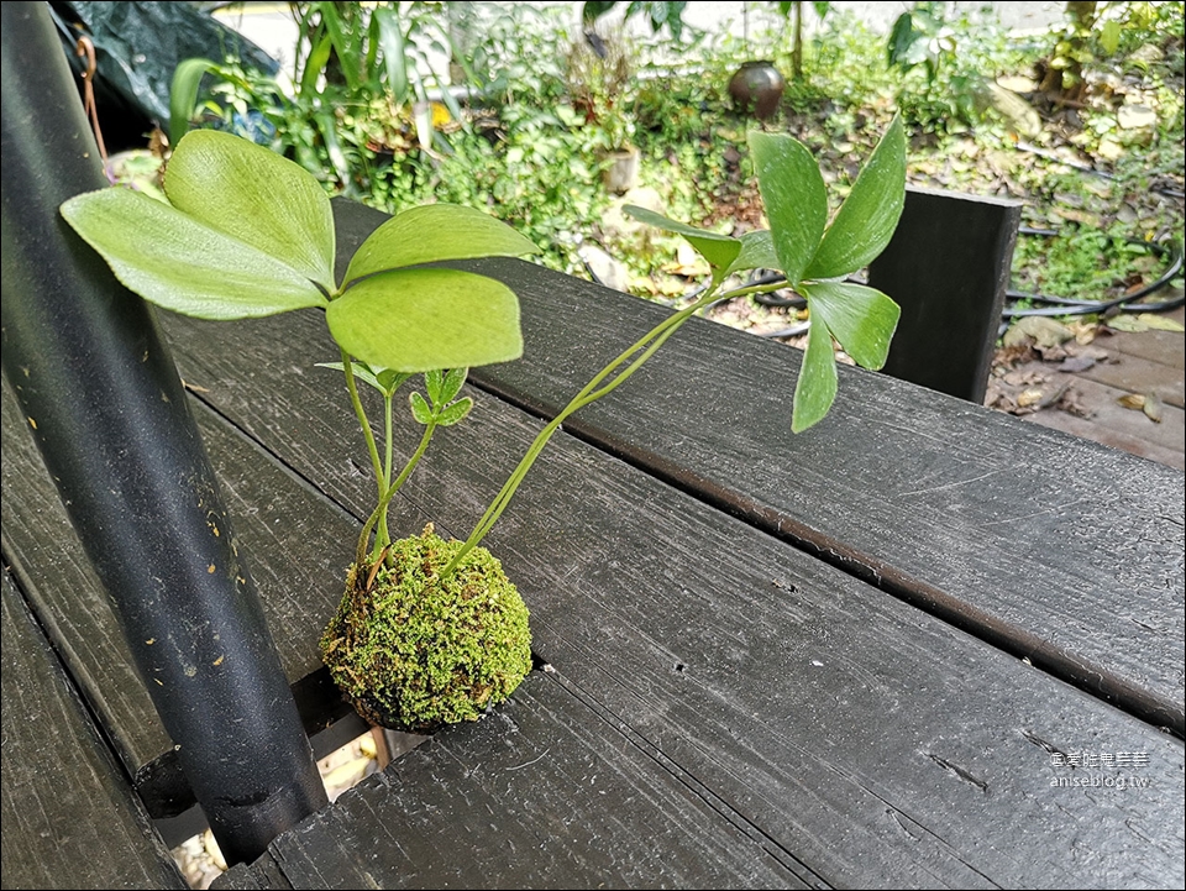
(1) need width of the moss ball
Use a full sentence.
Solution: The real width of the moss ball is roughly 7.5 centimetres.
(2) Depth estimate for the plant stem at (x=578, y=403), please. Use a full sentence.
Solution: Seen from the camera, the plant stem at (x=578, y=403) lies at a depth of 45.4 centimetres.
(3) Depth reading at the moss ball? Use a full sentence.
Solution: The camera is separated from the moss ball by 51.0 centimetres.
